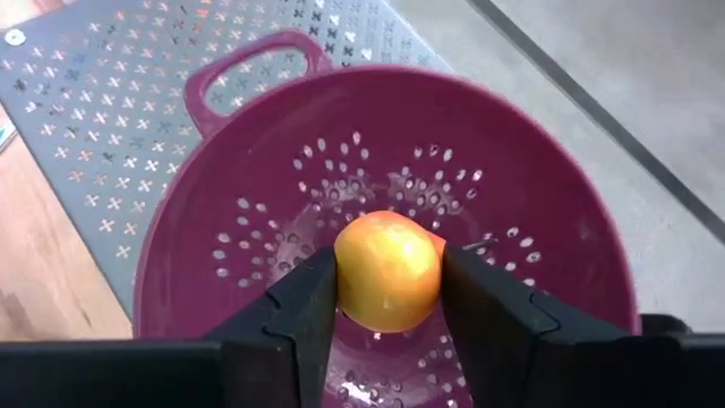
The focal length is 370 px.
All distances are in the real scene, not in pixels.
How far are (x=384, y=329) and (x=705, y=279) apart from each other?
5.404 ft

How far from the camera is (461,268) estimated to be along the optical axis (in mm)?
88

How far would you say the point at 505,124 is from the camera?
13.9 cm

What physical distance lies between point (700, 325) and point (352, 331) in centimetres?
154.7

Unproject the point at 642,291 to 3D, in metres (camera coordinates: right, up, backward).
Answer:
(0.925, -0.292, -1.203)

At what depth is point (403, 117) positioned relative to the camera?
152 mm

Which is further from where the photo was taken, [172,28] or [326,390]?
[172,28]

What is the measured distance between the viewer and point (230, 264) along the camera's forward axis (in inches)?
5.56

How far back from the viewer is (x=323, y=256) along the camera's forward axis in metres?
0.097

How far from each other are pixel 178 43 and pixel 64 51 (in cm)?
6.1

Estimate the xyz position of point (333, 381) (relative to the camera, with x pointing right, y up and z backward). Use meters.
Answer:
(-0.011, -0.073, -0.151)

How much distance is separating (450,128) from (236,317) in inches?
4.54

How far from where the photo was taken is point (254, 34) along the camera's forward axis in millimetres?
220

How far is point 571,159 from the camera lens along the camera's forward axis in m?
0.129

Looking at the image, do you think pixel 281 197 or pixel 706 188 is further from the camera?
pixel 706 188

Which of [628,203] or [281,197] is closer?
[281,197]

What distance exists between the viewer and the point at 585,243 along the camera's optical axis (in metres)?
0.130

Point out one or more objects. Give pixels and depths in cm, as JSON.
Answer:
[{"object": "purple perforated bowl", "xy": [261, 193], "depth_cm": 14.8}, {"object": "small orange fruit", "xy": [389, 270], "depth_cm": 9.3}]
